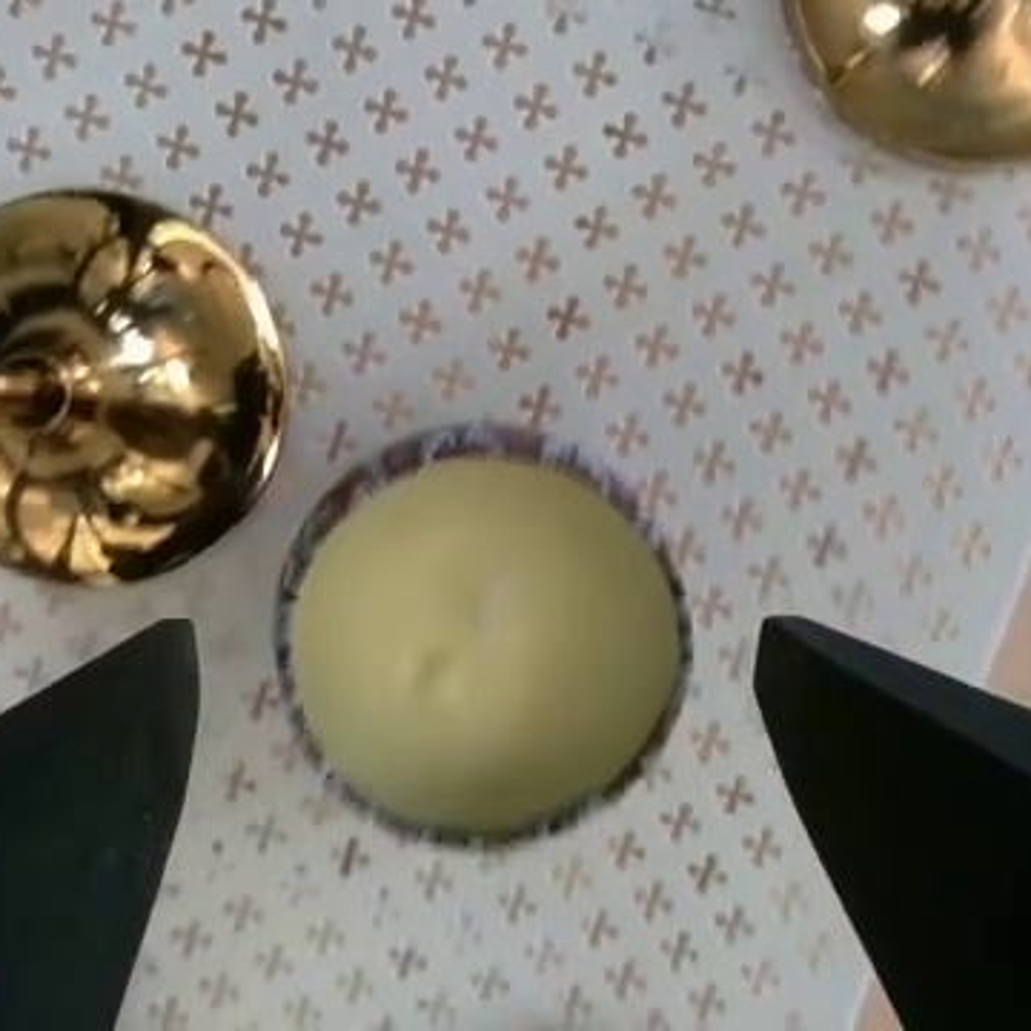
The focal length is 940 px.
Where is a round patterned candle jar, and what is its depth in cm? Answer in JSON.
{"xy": [485, 634], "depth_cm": 13.4}
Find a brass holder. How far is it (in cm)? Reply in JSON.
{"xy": [84, 373], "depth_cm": 14.3}
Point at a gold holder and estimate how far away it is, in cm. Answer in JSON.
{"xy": [975, 81], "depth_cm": 14.3}
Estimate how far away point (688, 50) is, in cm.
15.3
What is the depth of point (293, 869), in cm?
17.2
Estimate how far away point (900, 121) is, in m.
0.15
